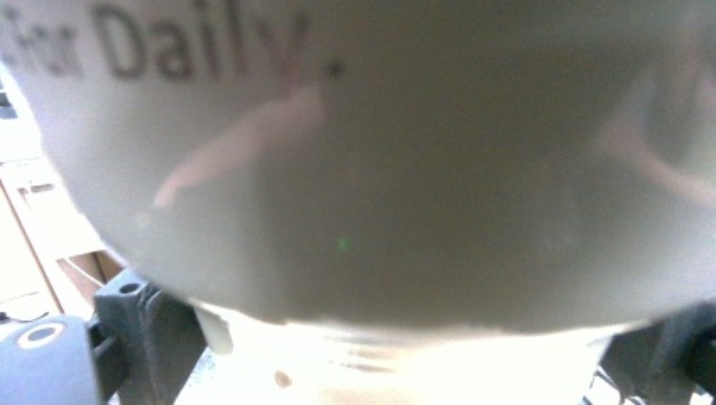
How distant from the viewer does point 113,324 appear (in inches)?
2.86

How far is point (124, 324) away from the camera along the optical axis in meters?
0.072

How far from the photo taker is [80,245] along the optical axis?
123.7 centimetres

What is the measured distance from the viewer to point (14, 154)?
3.478ft

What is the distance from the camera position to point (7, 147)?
1051 mm

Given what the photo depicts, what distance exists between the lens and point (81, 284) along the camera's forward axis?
4.389 ft

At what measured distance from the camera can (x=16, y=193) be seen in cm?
109.5

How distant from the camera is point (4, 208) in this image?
43.19 inches
